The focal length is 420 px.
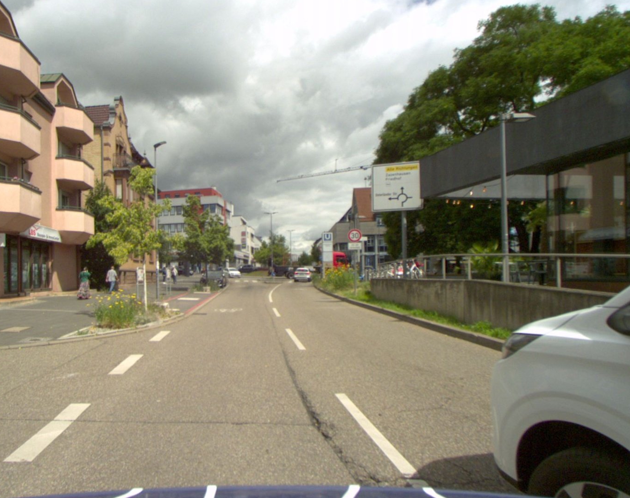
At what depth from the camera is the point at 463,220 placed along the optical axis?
28866 millimetres

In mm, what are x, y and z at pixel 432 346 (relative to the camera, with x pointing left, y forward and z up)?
(-2199, 9115, -1953)

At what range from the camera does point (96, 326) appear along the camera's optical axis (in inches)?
429

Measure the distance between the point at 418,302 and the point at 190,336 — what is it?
716cm

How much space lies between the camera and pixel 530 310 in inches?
335

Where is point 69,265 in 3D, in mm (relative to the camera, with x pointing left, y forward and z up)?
(14408, 22159, -928)

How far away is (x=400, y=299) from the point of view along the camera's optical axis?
15.8 metres

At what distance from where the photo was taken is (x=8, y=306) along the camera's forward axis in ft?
45.3

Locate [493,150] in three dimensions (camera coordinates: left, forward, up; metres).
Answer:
(-4.68, 13.54, 2.67)

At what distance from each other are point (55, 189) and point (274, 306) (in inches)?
520

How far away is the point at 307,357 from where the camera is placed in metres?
7.99

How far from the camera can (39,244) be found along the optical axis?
61.2 feet

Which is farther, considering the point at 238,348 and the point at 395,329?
the point at 395,329

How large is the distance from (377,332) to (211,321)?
527cm

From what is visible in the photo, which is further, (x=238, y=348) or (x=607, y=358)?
(x=238, y=348)

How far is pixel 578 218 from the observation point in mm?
30395

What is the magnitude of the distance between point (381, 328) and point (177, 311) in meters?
7.74

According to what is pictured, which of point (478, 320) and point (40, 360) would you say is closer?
point (40, 360)

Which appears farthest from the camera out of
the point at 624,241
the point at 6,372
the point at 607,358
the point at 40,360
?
the point at 624,241

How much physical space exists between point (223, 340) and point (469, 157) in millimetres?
9319

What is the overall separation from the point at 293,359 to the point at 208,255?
934 inches

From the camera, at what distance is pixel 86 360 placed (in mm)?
7227

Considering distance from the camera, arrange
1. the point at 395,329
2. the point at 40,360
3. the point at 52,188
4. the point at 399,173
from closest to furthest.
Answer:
the point at 40,360 → the point at 395,329 → the point at 399,173 → the point at 52,188
